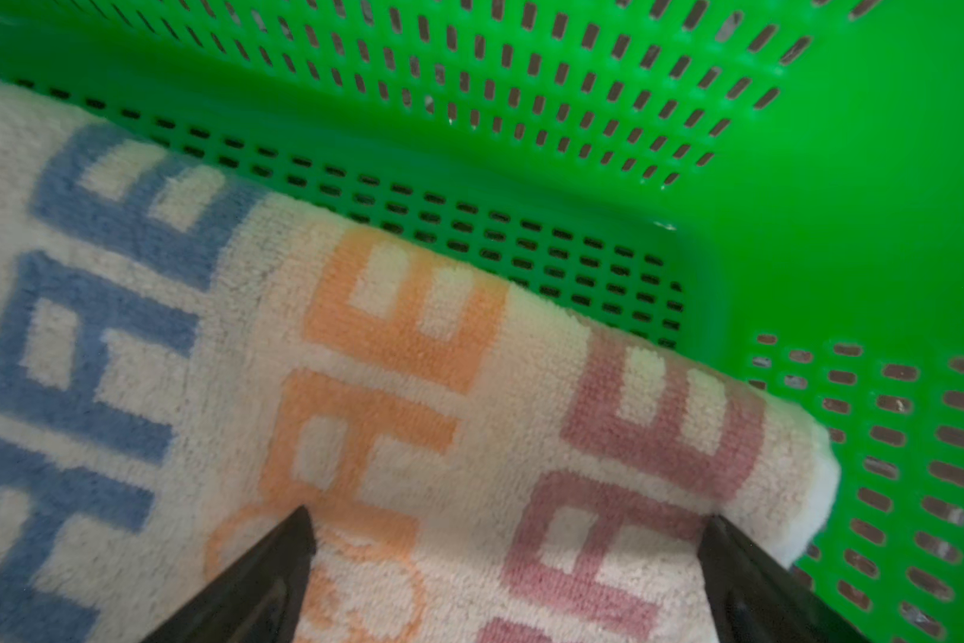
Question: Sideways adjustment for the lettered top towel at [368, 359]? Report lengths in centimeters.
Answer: 3 cm left.

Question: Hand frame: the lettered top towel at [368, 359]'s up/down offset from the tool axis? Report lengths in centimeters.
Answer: 4 cm up.

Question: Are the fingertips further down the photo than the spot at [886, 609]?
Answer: No.

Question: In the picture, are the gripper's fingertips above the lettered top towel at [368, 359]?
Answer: No.

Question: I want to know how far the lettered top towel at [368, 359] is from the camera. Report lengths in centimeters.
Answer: 9 cm.

